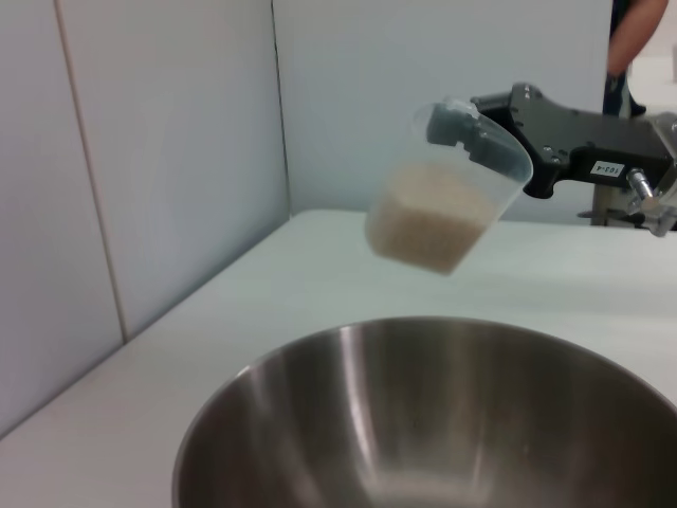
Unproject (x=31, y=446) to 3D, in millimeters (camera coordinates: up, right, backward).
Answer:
(-127, -200, -435)

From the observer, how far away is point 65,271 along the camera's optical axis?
0.490m

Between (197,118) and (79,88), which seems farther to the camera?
(197,118)

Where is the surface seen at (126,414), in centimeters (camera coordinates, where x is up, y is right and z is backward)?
(-11.2, -14.5, -46.0)

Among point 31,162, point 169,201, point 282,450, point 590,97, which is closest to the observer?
point 282,450

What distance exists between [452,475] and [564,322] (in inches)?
8.84

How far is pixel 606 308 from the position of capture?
0.553m

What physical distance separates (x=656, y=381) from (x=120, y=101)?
46.0cm

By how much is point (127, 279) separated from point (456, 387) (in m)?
0.321

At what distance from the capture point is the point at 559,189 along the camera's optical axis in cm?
75.6

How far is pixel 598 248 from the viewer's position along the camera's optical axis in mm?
671

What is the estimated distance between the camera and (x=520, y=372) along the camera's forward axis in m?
0.346

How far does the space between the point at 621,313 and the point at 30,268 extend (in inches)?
18.26

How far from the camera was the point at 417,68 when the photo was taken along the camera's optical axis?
76.1cm

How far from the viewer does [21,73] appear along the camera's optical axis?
1.430ft

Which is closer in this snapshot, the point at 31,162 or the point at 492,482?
the point at 492,482

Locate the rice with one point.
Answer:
(434, 216)

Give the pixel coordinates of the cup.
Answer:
(450,196)

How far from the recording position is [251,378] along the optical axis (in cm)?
32.8
